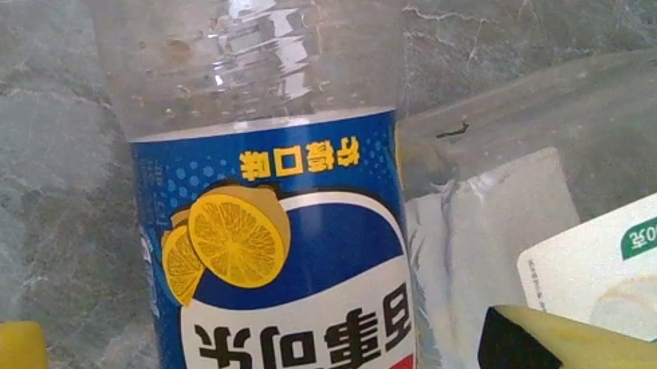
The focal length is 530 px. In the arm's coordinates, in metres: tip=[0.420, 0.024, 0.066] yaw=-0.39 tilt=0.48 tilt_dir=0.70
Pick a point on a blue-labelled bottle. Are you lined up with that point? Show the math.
Blue-labelled bottle: at (282, 259)
Going straight down, the gripper lands at: (261, 334)
Error right in the picture ~ 0.002 m
Error up in the picture ~ 0.015 m
Picture right, in the arm's axes = (cos(yaw), sin(yaw)) = (cos(-0.39), sin(-0.39)) = (0.925, -0.380)
Picture up, in the arm's axes = (-sin(yaw), cos(yaw)) = (0.380, 0.925)
Move = error right * picture right + error up * picture up = 0.002 * (0.925, -0.380) + 0.015 * (0.380, 0.925) = (0.008, 0.013) m
New position = tip + move = (0.420, 0.024) + (0.008, 0.013) = (0.428, 0.037) m
Distance to move = sqrt(0.008**2 + 0.013**2) = 0.015 m
Lined up (within 0.02 m)? 0.015 < 0.02, so yes
